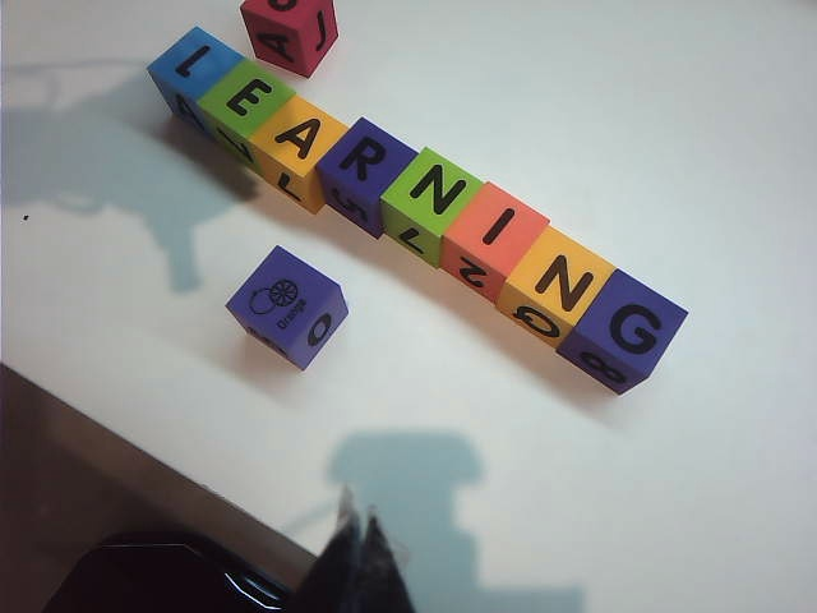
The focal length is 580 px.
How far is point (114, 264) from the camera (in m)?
0.428
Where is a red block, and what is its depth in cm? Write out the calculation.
Location: (294, 32)
Edges: (250, 38), (336, 38)
Size in the image = 336 - 250 = 86 px
Physical size ≈ 7.0 cm
Depth = focal length · physical size / size in the image = 580 · 7.0 / 86 = 47.2 cm
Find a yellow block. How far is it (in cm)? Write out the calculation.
Location: (559, 275)
Edges: (524, 326), (580, 245)
Size in the image = √((580 - 524)² + (326 - 245)²) = 98 px
Physical size ≈ 6.6 cm
Depth = focal length · physical size / size in the image = 580 · 6.6 / 98 = 39.1 cm
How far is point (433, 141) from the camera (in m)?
0.465
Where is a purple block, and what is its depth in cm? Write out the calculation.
Location: (619, 339)
Edges: (594, 376), (651, 290)
Size in the image = √((651 - 594)² + (376 - 290)²) = 103 px
Physical size ≈ 6.7 cm
Depth = focal length · physical size / size in the image = 580 · 6.7 / 103 = 37.7 cm
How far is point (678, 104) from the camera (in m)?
0.476
